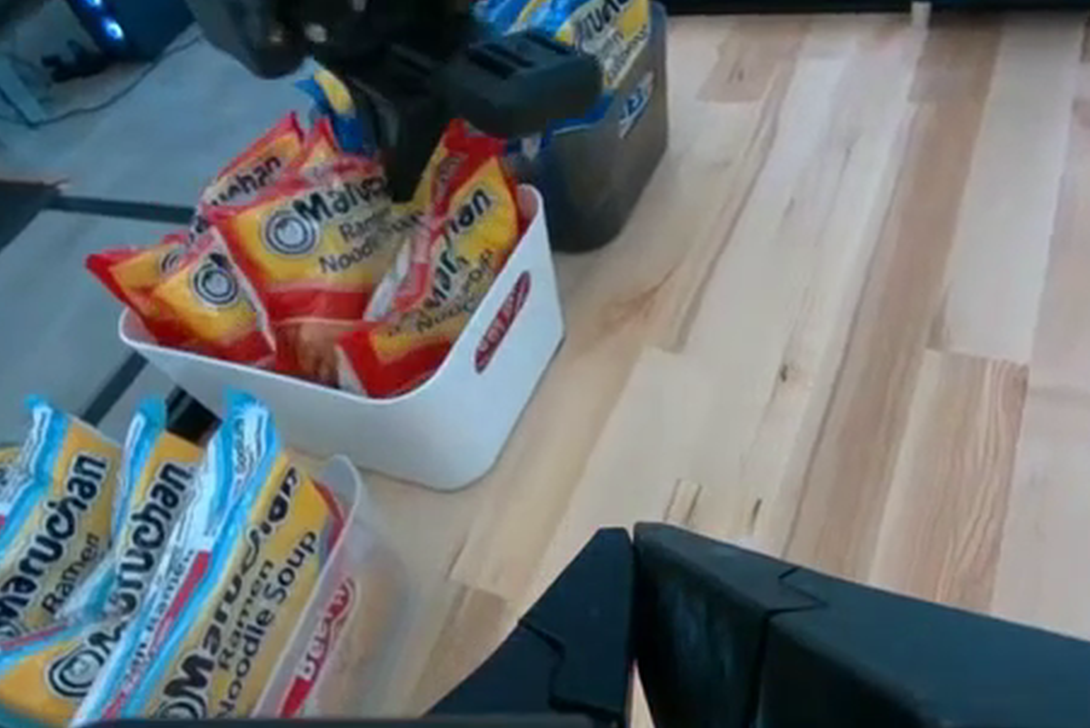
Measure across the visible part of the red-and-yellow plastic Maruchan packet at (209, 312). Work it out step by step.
Actual span ≈ 3.5 cm
Opposite edges: (185, 325), (247, 293)
Span in pixels = √((247 - 185)² + (325 - 293)²) = 70 px
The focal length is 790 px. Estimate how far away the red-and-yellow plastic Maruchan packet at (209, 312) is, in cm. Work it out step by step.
Depth = focal length × actual span / span in pixels = 790 × 3.5 / 70 = 39.5 cm
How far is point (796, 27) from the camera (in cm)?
55.7
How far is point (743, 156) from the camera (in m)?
0.49
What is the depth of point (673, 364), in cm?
40.3
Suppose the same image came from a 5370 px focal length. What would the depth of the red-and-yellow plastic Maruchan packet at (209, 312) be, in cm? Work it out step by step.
Depth = focal length × actual span / span in pixels = 5370 × 3.5 / 70 = 268.5 cm
